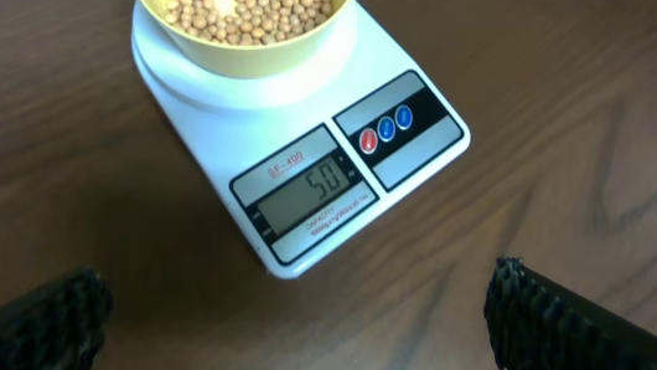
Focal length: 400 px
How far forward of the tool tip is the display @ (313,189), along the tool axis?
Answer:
4.8 inches
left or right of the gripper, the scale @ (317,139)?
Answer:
Right
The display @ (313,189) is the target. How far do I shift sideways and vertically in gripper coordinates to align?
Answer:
Right by 0.3 inches, down by 1.9 inches
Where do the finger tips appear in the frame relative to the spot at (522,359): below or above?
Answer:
Above
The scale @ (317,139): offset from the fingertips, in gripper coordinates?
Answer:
Right by 0.4 inches, down by 1.1 inches, forward by 5.6 inches
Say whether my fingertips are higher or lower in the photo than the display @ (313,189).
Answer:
Lower
